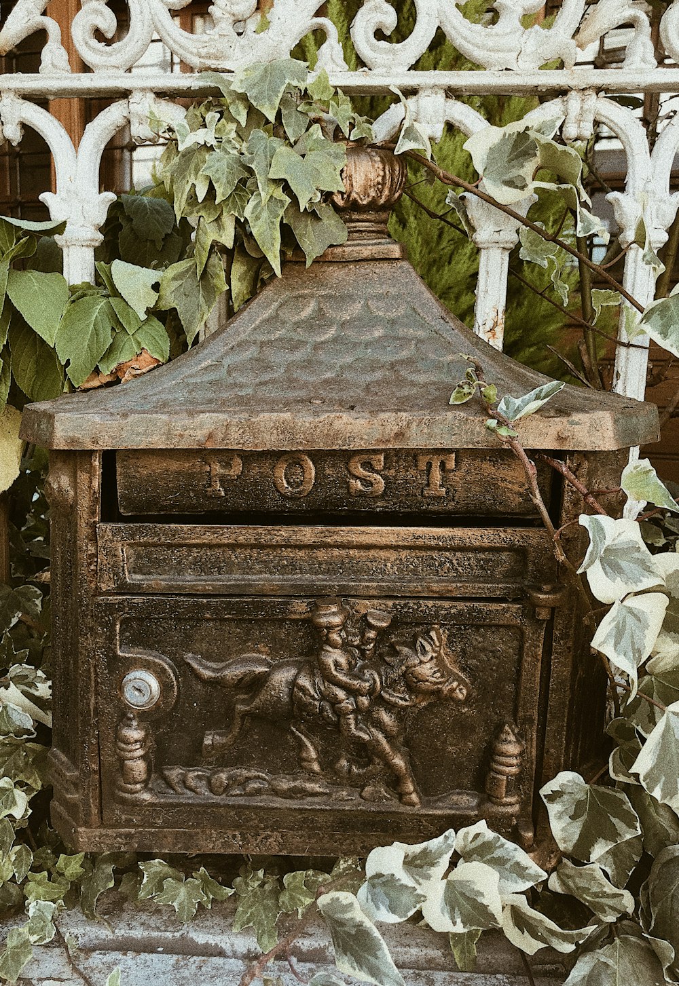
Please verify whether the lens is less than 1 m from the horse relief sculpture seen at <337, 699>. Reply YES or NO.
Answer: YES.
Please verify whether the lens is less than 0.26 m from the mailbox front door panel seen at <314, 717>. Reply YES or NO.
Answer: NO.
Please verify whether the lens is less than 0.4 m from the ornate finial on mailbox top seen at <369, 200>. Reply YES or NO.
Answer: NO.
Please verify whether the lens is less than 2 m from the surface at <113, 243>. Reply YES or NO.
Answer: YES.
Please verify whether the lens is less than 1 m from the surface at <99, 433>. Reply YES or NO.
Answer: YES.
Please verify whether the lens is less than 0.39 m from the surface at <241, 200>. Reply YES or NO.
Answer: NO.
